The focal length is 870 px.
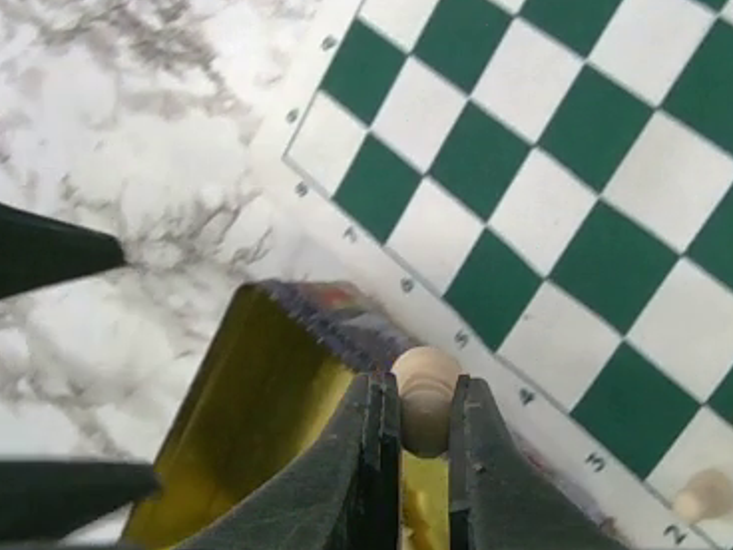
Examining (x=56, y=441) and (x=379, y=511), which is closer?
(x=379, y=511)

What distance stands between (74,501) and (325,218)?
0.185m

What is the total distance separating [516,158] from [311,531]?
271mm

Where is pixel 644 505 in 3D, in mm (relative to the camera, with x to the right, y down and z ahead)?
(100, 83, 301)

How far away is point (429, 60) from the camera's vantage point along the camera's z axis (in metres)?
0.364

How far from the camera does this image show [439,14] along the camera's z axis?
1.186 feet

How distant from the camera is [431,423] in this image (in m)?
0.135

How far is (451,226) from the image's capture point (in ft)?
1.169

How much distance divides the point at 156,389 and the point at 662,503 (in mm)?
280

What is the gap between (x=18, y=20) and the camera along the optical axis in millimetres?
559

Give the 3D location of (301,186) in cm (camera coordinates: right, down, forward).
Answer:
(-2.9, -4.1, 40.9)

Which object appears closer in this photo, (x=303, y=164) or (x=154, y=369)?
(x=303, y=164)

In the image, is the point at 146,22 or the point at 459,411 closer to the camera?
the point at 459,411

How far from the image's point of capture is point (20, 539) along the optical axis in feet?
0.812

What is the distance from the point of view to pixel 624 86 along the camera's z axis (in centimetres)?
30.8

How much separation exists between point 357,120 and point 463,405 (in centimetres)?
27.9

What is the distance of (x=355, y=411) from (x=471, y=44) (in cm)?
25.8

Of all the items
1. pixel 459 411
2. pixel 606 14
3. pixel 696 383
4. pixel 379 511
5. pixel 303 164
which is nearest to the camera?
pixel 379 511

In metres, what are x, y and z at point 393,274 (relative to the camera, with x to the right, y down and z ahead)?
(0.013, 0.000, 0.374)

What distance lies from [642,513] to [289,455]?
0.172 metres

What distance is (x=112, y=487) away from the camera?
253 mm

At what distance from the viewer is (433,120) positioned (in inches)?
14.25

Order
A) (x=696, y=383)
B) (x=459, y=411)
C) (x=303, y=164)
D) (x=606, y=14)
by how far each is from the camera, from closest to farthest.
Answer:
1. (x=459, y=411)
2. (x=696, y=383)
3. (x=606, y=14)
4. (x=303, y=164)
